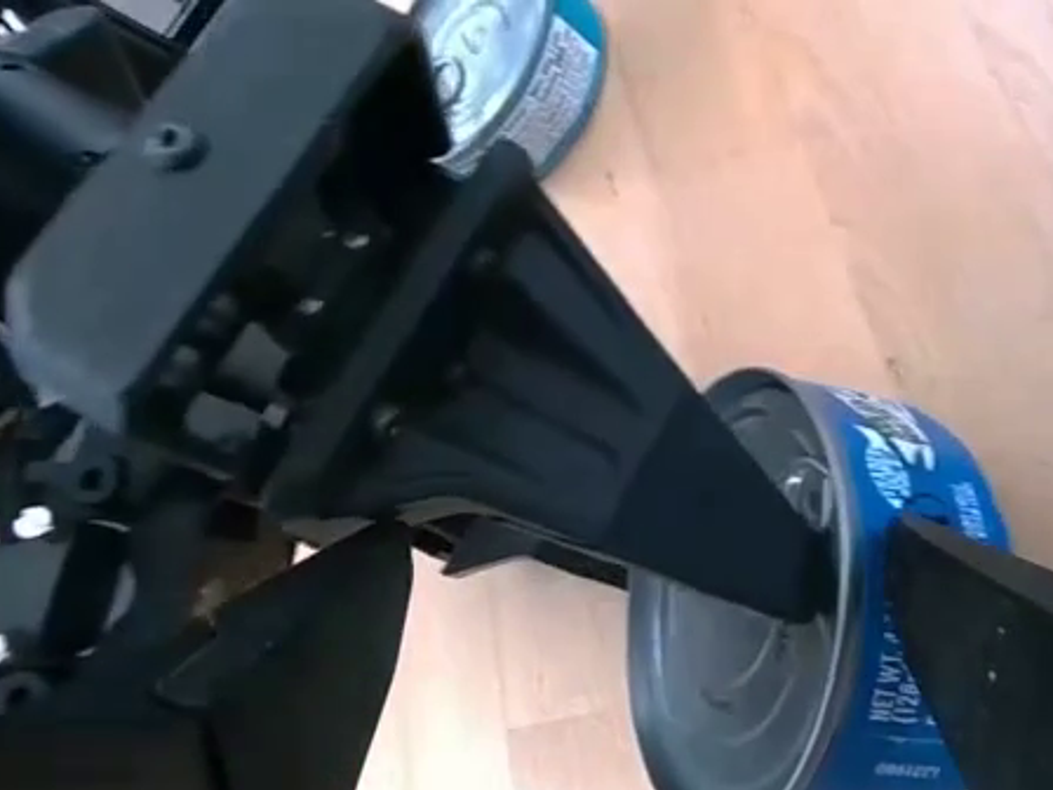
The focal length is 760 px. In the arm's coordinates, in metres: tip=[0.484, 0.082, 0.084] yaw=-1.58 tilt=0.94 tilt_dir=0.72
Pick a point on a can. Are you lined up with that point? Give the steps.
Can: at (788, 739)
Where the gripper would land if lowered vertically: (655, 552)
Offset right in the picture ≈ 0.002 m
Offset up in the picture ≈ -0.028 m
Picture right, in the arm's axes = (cos(yaw), sin(yaw)) = (cos(-1.58), sin(-1.58)) = (-0.009, -1.000)
Picture up, in the arm's axes = (-sin(yaw), cos(yaw)) = (1.000, -0.009)
Move = offset right · picture right + offset up · picture up = 0.002 · (-0.009, -1.000) + (-0.028) · (1.000, -0.009) = (-0.028, -0.002) m
Goal = tip + move = (0.484, 0.082) + (-0.028, -0.002) = (0.456, 0.080) m
Distance to move = √((-0.028)² + (-0.002)²) = 0.028 m
Lined up (within 0.02 m)? 0.028 ≥ 0.02, so no
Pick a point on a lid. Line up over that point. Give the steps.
Lid: at (732, 668)
Where the gripper would land if lowered vertically: (655, 552)
Offset right in the picture ≈ -0.011 m (measured parallel to the ground, though from here the point appears right of the landing spot)
Offset up in the picture ≈ -0.017 m
Picture right, in the arm's axes = (cos(yaw), sin(yaw)) = (cos(-1.58), sin(-1.58)) = (-0.009, -1.000)
Picture up, in the arm's axes = (-sin(yaw), cos(yaw)) = (1.000, -0.009)
Move = offset right · picture right + offset up · picture up = -0.011 · (-0.009, -1.000) + (-0.017) · (1.000, -0.009) = (-0.017, 0.011) m
Goal = tip + move = (0.484, 0.082) + (-0.017, 0.011) = (0.467, 0.093) m
Distance to move = √((-0.017)² + 0.011²) = 0.02025 m
Already lined up (within 0.02 m)? 0.02025 ≥ 0.02, so no
